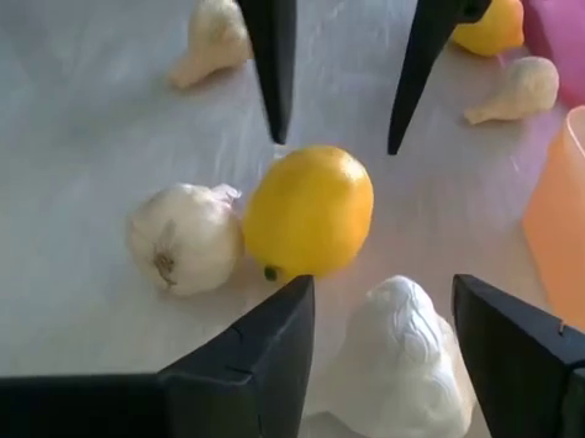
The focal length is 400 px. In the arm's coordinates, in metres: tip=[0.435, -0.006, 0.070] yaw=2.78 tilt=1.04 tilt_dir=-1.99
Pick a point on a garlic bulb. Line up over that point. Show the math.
Garlic bulb: at (406, 339)
Where the gripper would land: (375, 336)
Gap right in the image ~ 0.010 m
Gap up in the image ~ -0.003 m
Image right, in the arm's axes = (cos(yaw), sin(yaw)) = (cos(2.78), sin(2.78)) = (-0.935, 0.354)
Image up, in the arm's axes = (-sin(yaw), cos(yaw)) = (-0.354, -0.935)
Move = gap right * image right + gap up * image up = 0.010 * (-0.935, 0.354) + (-0.003) * (-0.354, -0.935) = (-0.008, 0.006) m
New position = tip + move = (0.435, -0.006) + (-0.008, 0.006) = (0.427, 0.000) m
Length of the move = sqrt((-0.008)**2 + 0.006**2) = 0.010 m
Lined up before the move (within 0.02 m)? 0.010 < 0.02, so yes
